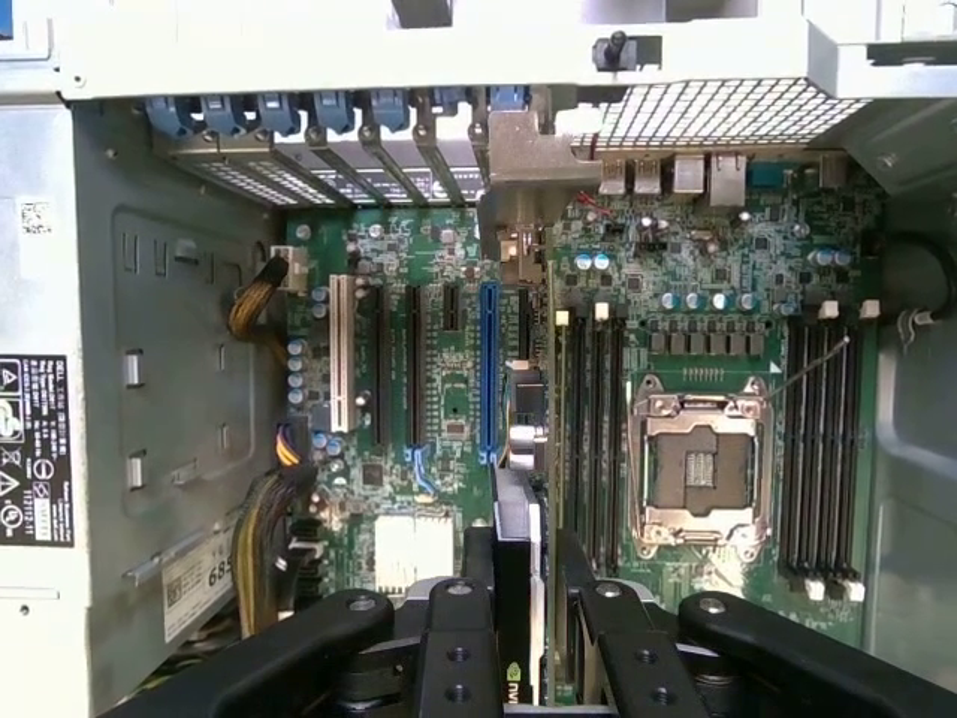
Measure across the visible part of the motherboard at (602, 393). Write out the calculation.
Real size ≈ 31.7 cm
Endpoints: (287, 379), (873, 406)
Apparent size = √((873 - 287)² + (406 - 379)²) = 587 px
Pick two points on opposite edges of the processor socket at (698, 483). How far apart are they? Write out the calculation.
Real size ≈ 8.2 cm
Endpoints: (697, 543), (701, 395)
Apparent size = √((701 - 697)² + (543 - 395)²) = 148 px
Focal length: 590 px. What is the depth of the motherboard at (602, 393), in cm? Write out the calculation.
Distance from the camera = focal length · real size / apparent size = 590 · 31.7 / 587 = 31.9 cm
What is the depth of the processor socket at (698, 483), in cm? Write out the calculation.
Distance from the camera = focal length · real size / apparent size = 590 · 8.2 / 148 = 32.7 cm
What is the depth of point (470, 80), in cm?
17.2
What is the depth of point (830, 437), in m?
0.311
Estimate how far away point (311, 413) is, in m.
0.332
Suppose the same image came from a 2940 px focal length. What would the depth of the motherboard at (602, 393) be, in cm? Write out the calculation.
Distance from the camera = focal length · real size / apparent size = 2940 · 31.7 / 587 = 158.8 cm
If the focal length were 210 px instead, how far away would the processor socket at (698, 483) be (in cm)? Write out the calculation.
Distance from the camera = focal length · real size / apparent size = 210 · 8.2 / 148 = 11.6 cm
